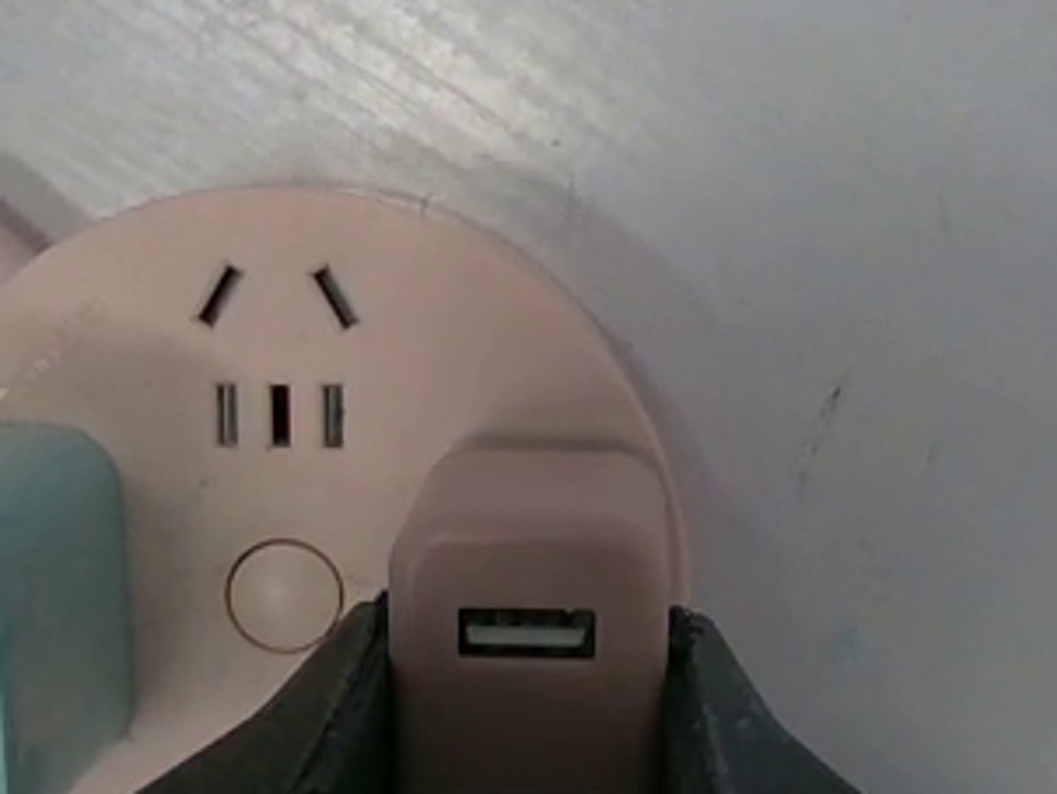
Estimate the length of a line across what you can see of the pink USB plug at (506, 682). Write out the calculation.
Real size: about 2.4 cm
Edge pixels: (393, 682), (663, 682)
Size in pixels = 663 - 393 = 270 px
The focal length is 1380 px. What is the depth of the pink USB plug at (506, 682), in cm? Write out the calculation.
Depth = focal length * real size / size in pixels = 1380 * 2.4 / 270 = 12.3 cm
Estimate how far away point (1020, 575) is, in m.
0.202
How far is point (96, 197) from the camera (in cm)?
18.6
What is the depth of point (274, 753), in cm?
9.9
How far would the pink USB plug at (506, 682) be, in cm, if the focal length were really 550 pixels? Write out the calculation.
Depth = focal length * real size / size in pixels = 550 * 2.4 / 270 = 4.9 cm
